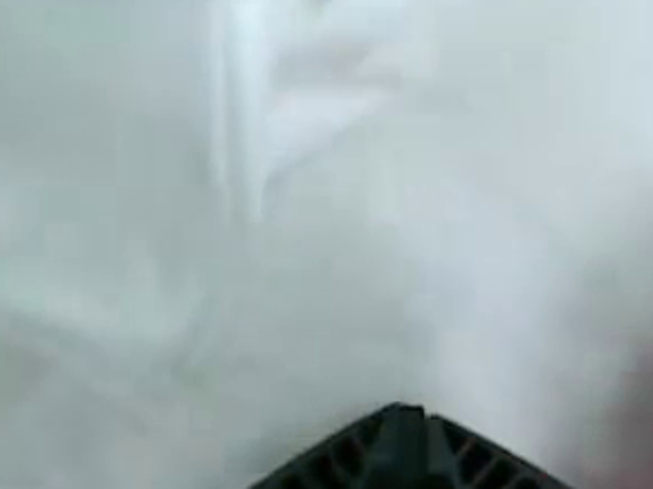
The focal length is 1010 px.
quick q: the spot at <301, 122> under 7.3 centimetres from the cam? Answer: no
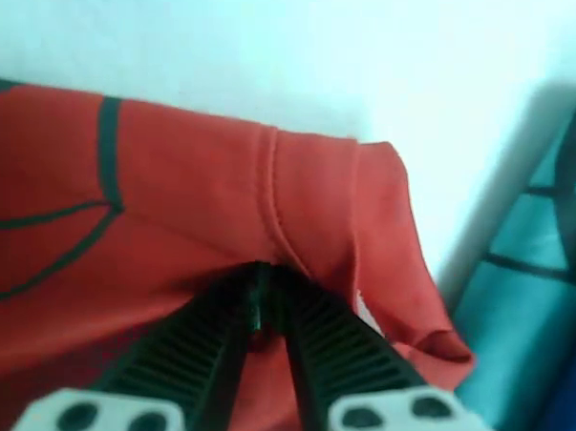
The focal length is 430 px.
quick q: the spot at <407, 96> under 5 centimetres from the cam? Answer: no
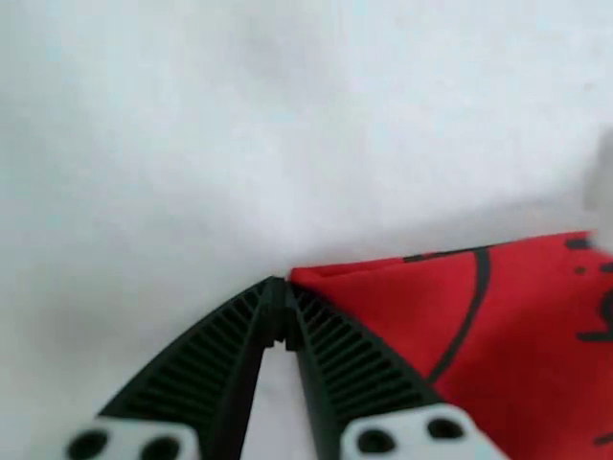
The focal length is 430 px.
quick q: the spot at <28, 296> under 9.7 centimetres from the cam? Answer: no
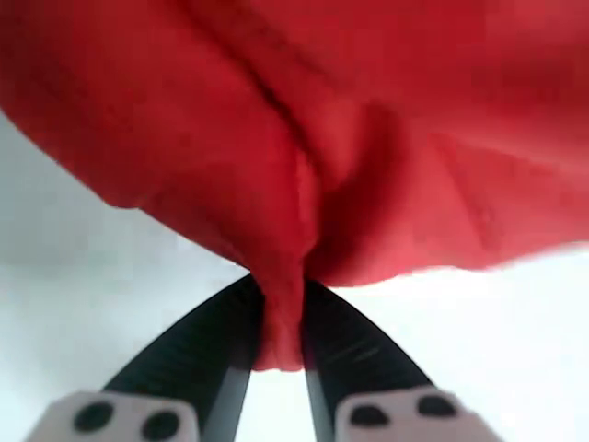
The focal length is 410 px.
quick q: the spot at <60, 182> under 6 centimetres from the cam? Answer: no
